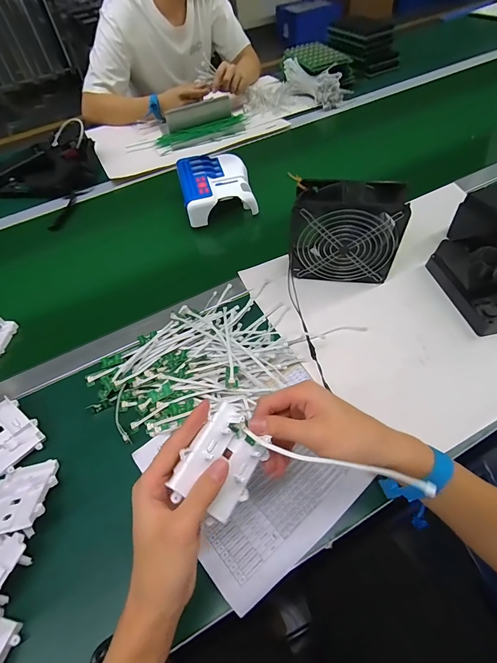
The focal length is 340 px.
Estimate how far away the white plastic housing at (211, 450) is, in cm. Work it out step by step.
Edge pixels: (226, 402), (175, 504)
True span ~ 9.7 cm
Apparent span = sqrt((226 - 175)**2 + (504 - 402)**2) = 114 px
Distance = focal length * true span / apparent span = 340 * 9.7 / 114 = 28.9 cm
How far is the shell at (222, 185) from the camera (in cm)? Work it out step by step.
Edge pixels: (182, 195), (248, 180)
True span ~ 13.9 cm
Apparent span = sqrt((248 - 182)**2 + (195 - 180)**2) = 68 px
Distance = focal length * true span / apparent span = 340 * 13.9 / 68 = 69.5 cm
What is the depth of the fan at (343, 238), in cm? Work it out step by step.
Edge pixels: (290, 224), (408, 224)
True span ~ 17.9 cm
Apparent span = 408 - 290 = 118 px
Distance = focal length * true span / apparent span = 340 * 17.9 / 118 = 51.6 cm
